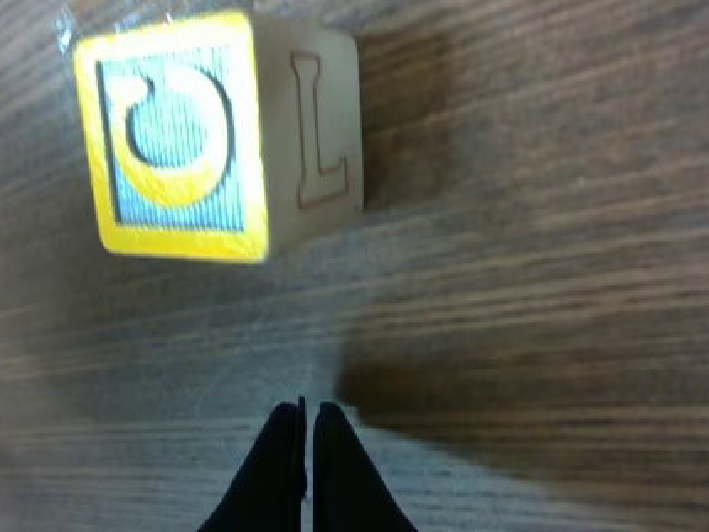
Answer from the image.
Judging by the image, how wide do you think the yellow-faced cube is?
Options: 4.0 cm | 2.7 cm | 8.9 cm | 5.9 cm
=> 4.0 cm
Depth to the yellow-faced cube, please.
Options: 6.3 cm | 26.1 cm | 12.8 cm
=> 6.3 cm
